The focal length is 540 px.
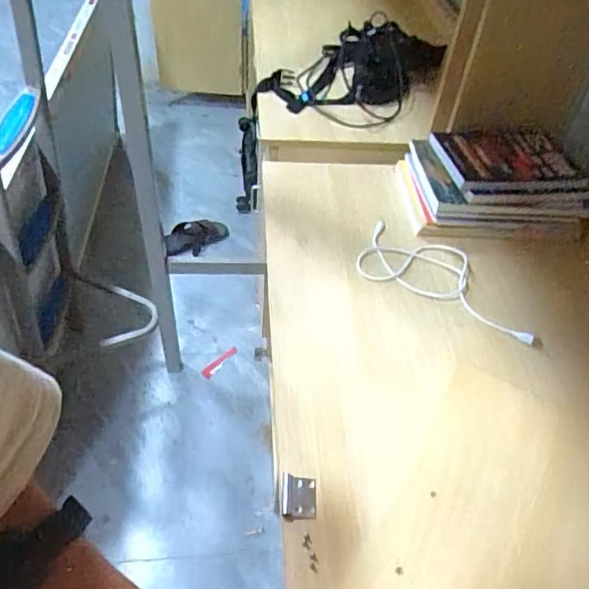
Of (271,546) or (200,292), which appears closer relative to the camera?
(271,546)

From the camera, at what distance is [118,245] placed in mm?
1543

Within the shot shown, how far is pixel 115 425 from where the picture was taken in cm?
143.8

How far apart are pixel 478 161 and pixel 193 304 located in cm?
106.2

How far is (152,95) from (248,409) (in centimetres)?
172.4

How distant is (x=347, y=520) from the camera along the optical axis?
0.590 meters

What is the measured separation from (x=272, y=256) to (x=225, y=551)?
755 millimetres

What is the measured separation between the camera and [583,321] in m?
0.901

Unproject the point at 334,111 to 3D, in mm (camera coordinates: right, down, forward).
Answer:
(91, -412, 1211)

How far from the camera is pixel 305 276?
884mm

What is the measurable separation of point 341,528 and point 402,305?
36.4 centimetres

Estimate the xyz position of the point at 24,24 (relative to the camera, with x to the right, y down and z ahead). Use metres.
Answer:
(-0.504, -0.504, 1.005)

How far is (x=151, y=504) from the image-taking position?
1.337 m

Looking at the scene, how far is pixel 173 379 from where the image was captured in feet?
5.007

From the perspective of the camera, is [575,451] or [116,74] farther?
[116,74]

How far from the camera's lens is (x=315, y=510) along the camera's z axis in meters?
0.601

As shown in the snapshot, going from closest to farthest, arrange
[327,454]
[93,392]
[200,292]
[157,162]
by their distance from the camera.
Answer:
1. [327,454]
2. [93,392]
3. [200,292]
4. [157,162]

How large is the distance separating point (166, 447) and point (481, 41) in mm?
1174

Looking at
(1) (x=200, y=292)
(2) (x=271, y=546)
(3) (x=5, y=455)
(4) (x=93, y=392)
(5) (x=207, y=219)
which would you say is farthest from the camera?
(5) (x=207, y=219)

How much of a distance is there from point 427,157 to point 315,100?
378 millimetres

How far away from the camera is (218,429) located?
4.706ft

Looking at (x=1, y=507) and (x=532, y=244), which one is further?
(x=532, y=244)

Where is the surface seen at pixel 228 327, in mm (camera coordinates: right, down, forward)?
(-212, 105, 1743)
